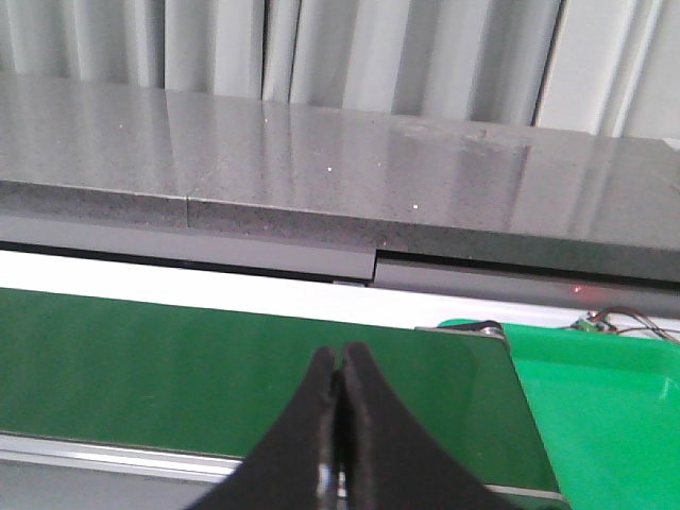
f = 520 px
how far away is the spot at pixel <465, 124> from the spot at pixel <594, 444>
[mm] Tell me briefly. approx 767 mm
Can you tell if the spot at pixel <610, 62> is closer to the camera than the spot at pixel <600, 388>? no
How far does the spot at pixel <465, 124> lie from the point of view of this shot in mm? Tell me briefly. Its depth is about 1081 mm.
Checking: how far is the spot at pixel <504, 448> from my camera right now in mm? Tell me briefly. It's roughly 331 mm from the lens.
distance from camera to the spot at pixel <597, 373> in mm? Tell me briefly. Looks like 518 mm.
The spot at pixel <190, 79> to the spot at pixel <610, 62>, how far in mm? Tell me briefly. Estimated: 861 mm.
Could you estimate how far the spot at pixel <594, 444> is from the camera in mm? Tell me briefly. Around 434 mm.
